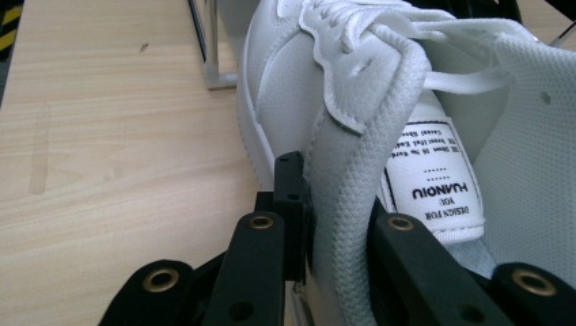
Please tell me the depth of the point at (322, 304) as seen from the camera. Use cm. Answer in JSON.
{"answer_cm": 8.1}
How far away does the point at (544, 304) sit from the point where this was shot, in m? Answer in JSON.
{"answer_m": 0.052}
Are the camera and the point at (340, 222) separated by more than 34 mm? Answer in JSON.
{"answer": true}
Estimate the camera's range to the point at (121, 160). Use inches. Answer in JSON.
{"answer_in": 9.0}
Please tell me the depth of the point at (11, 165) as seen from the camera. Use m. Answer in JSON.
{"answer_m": 0.214}
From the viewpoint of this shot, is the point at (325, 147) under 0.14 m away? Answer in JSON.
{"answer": true}
